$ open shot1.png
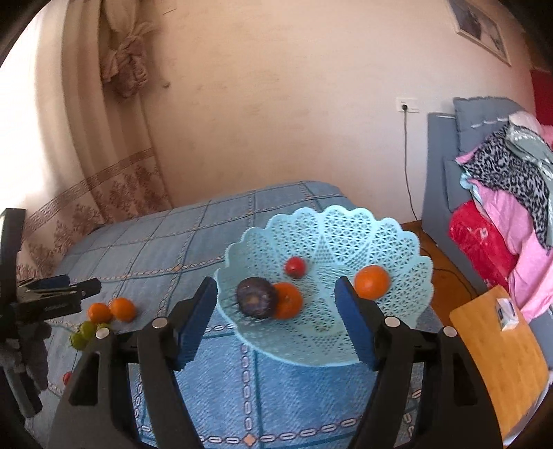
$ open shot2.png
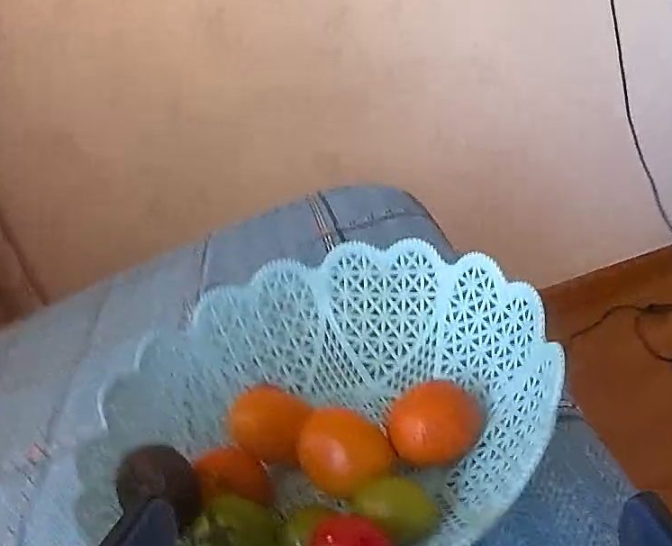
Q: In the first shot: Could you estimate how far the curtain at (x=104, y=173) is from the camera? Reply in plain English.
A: About 661 mm from the camera.
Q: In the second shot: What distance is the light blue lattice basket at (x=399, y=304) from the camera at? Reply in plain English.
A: The light blue lattice basket at (x=399, y=304) sits about 294 mm away.
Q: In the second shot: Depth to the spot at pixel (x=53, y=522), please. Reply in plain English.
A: Its depth is about 277 mm.
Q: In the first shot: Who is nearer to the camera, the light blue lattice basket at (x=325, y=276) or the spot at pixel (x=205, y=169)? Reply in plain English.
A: the light blue lattice basket at (x=325, y=276)
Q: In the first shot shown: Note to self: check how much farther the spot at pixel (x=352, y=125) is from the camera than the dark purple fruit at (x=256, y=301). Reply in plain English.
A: Looks like 854 mm.
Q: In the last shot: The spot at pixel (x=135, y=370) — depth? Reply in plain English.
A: Its depth is about 276 mm.
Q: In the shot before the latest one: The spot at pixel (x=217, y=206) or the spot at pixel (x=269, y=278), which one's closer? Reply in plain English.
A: The spot at pixel (x=269, y=278) is nearer.
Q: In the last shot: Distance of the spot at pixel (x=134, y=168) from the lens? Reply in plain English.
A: I'd estimate 1155 mm.
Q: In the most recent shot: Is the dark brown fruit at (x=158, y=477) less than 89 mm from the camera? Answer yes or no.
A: No.
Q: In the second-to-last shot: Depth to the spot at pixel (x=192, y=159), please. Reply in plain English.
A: About 1098 mm.
